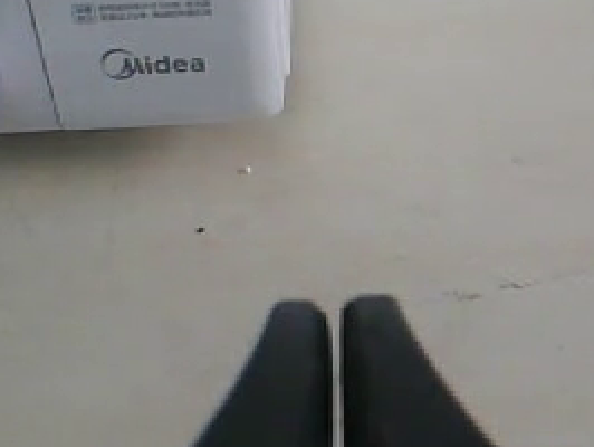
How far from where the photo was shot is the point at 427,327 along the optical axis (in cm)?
34.4

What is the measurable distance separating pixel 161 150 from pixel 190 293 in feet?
0.249

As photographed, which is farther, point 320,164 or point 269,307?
point 320,164

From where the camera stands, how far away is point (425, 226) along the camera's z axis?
376 mm

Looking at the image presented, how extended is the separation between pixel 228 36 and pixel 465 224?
0.337 ft

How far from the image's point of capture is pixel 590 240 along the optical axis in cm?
36.5

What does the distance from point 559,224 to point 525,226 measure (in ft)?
0.037

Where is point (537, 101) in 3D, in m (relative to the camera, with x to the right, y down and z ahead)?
(0.093, -0.047, 0.422)

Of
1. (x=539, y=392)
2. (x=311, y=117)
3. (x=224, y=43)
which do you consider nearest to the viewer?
(x=539, y=392)

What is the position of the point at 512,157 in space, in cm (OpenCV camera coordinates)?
(7.9, -2.4, 39.9)

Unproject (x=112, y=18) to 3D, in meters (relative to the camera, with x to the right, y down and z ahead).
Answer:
(-0.061, -0.068, 0.361)

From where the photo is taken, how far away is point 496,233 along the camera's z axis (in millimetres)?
371

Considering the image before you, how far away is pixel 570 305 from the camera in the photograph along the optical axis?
1.137 feet

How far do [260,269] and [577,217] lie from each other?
109 mm

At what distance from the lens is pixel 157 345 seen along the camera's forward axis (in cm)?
34.7

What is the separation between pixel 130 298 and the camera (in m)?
0.363

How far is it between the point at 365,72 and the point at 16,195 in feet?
0.473

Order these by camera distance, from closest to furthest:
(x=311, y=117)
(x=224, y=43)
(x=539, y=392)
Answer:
(x=539, y=392) < (x=224, y=43) < (x=311, y=117)

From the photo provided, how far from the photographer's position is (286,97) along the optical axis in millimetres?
436

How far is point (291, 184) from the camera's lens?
39.6 centimetres

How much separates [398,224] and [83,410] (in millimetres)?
119

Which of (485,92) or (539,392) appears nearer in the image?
(539,392)

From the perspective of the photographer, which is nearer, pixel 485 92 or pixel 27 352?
pixel 27 352
